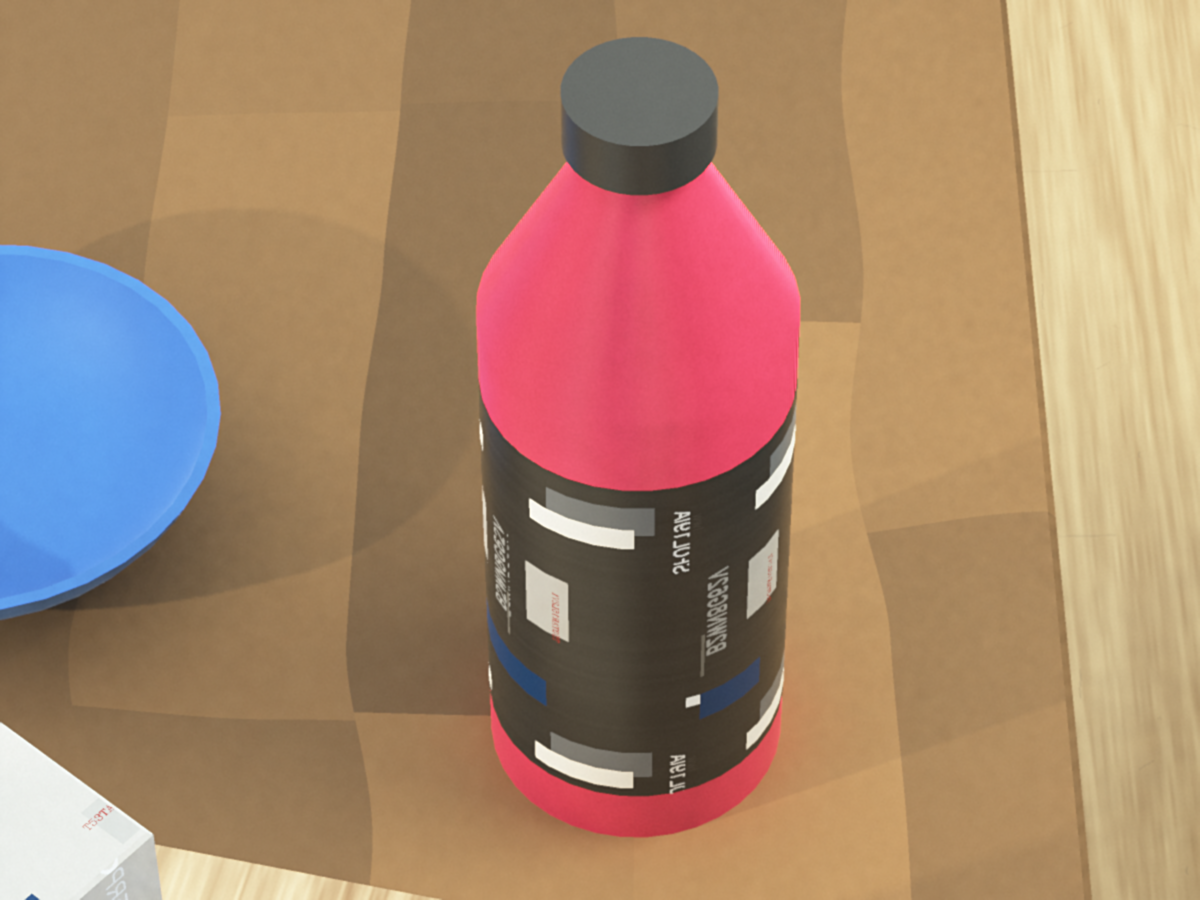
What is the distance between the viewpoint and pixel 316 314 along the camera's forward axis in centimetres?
101.2

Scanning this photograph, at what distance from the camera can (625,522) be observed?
82.8 cm

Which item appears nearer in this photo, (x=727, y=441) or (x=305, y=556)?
(x=727, y=441)

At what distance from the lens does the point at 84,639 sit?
945 mm

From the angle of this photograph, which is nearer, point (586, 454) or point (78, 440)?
point (586, 454)

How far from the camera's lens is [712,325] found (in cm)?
80.3

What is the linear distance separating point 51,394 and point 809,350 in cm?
18.2

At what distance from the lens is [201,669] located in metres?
0.939

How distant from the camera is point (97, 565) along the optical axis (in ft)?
3.025

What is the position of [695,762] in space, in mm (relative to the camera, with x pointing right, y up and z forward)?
(21, -67, 891)

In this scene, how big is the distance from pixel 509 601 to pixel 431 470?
0.377 ft

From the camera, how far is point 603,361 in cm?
80.2

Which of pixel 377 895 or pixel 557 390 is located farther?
pixel 377 895

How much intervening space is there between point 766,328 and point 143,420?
0.215 metres

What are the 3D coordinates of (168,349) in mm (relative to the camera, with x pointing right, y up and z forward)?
(-101, 24, 974)

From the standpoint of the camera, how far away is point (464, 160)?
104.8cm

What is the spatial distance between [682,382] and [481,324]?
45 millimetres
